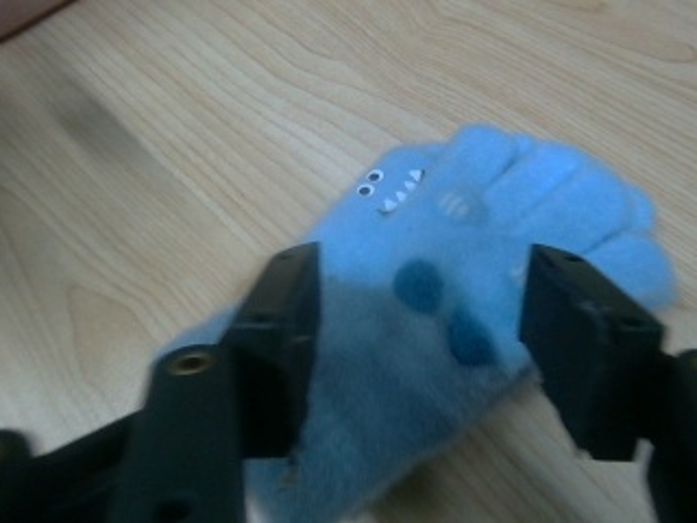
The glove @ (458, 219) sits 13 centimeters from the camera.
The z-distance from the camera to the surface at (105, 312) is 16 centimeters.
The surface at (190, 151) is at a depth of 18 centimeters.
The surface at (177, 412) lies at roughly 6 centimeters from the camera.
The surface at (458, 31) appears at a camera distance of 19 centimeters.
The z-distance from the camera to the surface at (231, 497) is 5 centimeters.
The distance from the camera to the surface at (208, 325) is 14 centimeters.
